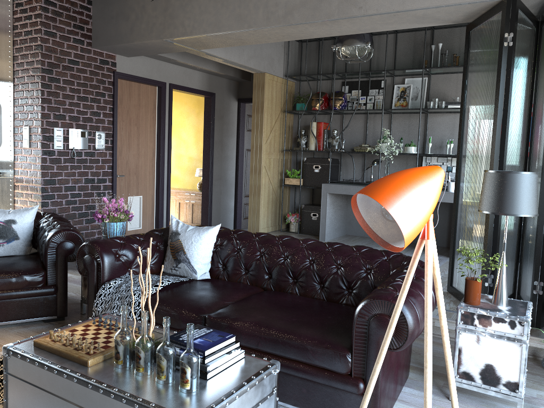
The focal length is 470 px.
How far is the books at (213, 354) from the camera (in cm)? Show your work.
Edges: (176, 353), (239, 346)
True span ≈ 31.2 cm
Span in the image = √((239 − 176)² + (353 − 346)²) = 63 px
Distance = focal length × true span / span in the image = 470 × 31.2 / 63 = 232.8 cm
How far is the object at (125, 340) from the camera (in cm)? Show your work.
Edges: (124, 305), (124, 368)
True span ≈ 29.5 cm
Span in the image = 368 − 305 = 63 px
Distance = focal length × true span / span in the image = 470 × 29.5 / 63 = 220.1 cm
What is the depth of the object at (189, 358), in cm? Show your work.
Edges: (189, 323), (189, 393)
True span ≈ 29.8 cm
Span in the image = 393 − 323 = 70 px
Distance = focal length × true span / span in the image = 470 × 29.8 / 70 = 200.1 cm
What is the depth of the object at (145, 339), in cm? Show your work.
Edges: (144, 310), (144, 376)
True span ≈ 29.9 cm
Span in the image = 376 − 310 = 66 px
Distance = focal length × true span / span in the image = 470 × 29.9 / 66 = 212.9 cm
